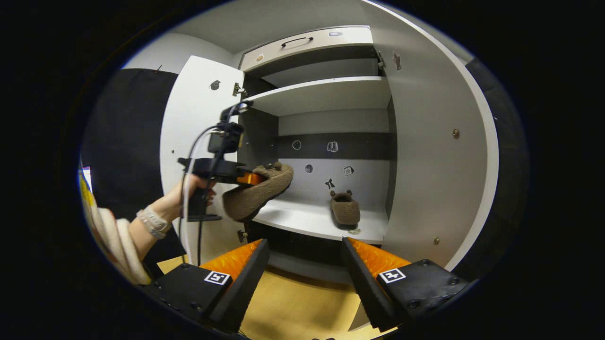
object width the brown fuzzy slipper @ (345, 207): 76 mm
